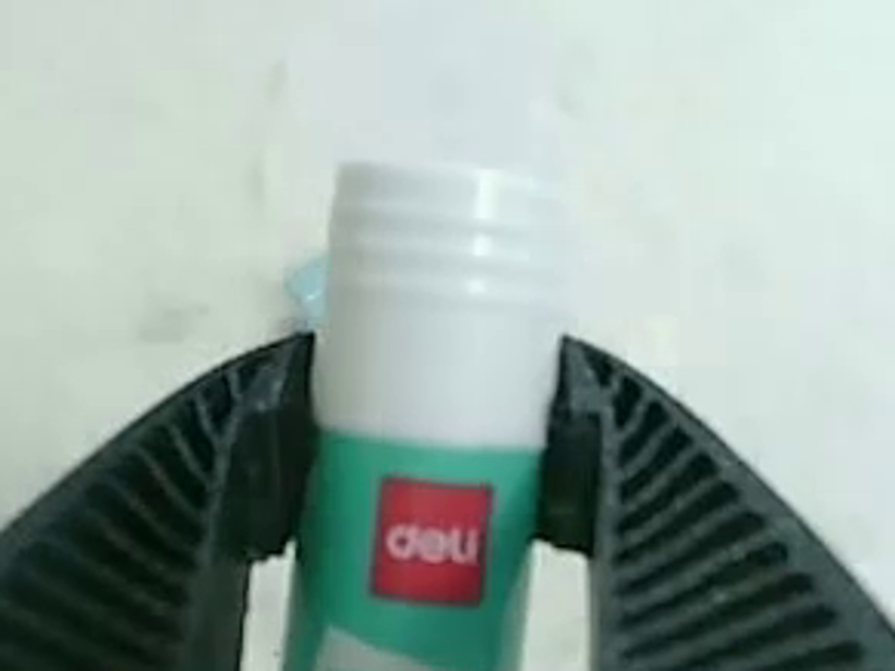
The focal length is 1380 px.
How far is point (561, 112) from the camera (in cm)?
31.9
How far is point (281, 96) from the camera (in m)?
0.317
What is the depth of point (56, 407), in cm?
26.9
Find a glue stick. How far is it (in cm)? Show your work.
Location: (435, 444)
Endpoints: (300, 528), (529, 553)
Apparent size = sqrt((529 - 300)^2 + (553 - 528)^2) = 230 px
True size ≈ 2.1 cm
Depth = focal length * true size / apparent size = 1380 * 2.1 / 230 = 12.6 cm
